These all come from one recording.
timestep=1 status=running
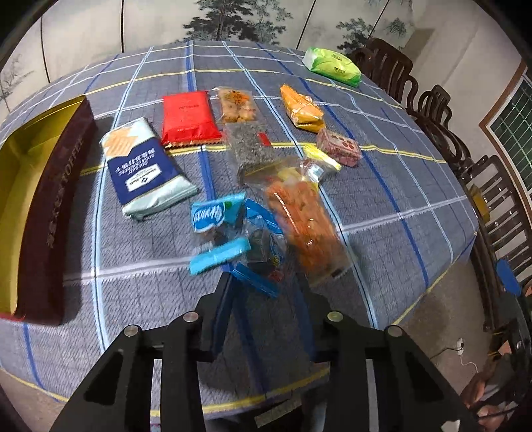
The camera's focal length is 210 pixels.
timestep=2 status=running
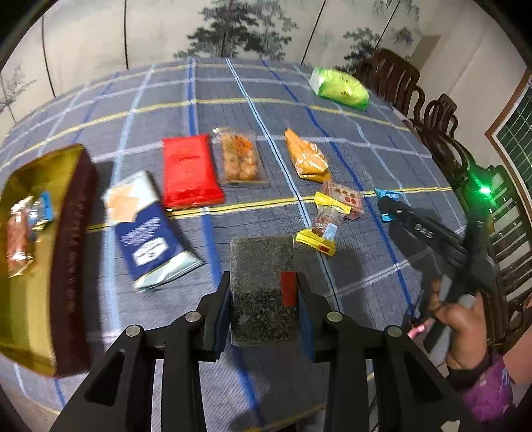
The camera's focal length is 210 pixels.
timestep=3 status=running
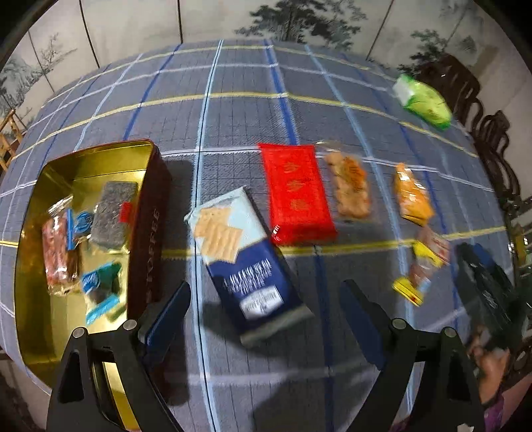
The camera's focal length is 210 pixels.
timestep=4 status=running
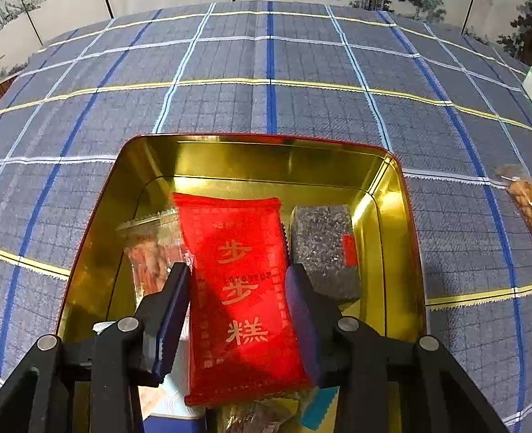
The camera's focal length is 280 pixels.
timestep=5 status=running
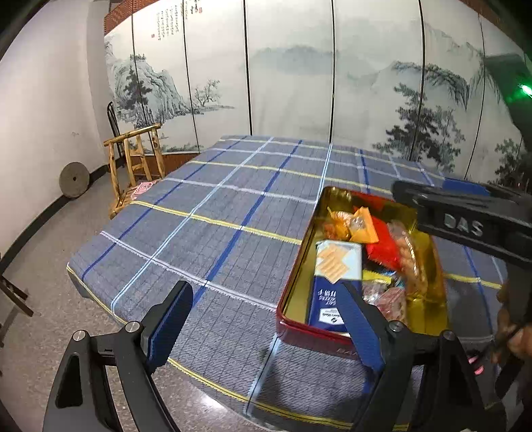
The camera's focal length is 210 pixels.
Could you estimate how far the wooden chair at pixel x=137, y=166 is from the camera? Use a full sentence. The camera depth at the wooden chair at pixel x=137, y=166 is 45.1 inches.
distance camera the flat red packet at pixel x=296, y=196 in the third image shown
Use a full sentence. From where the picture was taken, the flat red packet at pixel x=296, y=196 in the third image shown is about 7.1 inches away.
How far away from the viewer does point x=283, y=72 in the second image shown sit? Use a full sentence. The range from the camera to point x=283, y=72 in the second image shown is 17.2 inches.
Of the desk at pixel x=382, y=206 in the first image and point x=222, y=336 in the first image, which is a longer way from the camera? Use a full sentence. Out of the desk at pixel x=382, y=206 in the first image and point x=222, y=336 in the first image, the one further from the camera is the desk at pixel x=382, y=206 in the first image.
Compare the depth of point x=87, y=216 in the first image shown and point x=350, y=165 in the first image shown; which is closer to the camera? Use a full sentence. Between point x=350, y=165 in the first image shown and point x=87, y=216 in the first image shown, the nearer to the camera turns out to be point x=87, y=216 in the first image shown.
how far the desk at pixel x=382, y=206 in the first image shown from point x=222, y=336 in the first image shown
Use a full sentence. Measured point to point, the desk at pixel x=382, y=206 in the first image shown and point x=222, y=336 in the first image shown are 8.4 inches apart.
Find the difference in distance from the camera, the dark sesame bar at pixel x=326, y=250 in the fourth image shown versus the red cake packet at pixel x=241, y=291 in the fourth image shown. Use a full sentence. Measured from the camera, the dark sesame bar at pixel x=326, y=250 in the fourth image shown sits behind the red cake packet at pixel x=241, y=291 in the fourth image shown by 1.2 inches.
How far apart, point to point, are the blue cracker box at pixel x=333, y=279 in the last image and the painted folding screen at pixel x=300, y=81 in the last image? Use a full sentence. The vector from the blue cracker box at pixel x=333, y=279 in the last image to the painted folding screen at pixel x=300, y=81 in the last image has a length of 44.8 inches.
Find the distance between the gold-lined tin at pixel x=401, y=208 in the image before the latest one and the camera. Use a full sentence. The camera sees the gold-lined tin at pixel x=401, y=208 in the image before the latest one at a depth of 5.8 inches.
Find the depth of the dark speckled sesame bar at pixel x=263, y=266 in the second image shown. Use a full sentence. The z-distance from the camera to the dark speckled sesame bar at pixel x=263, y=266 in the second image shown is 4.1 inches.
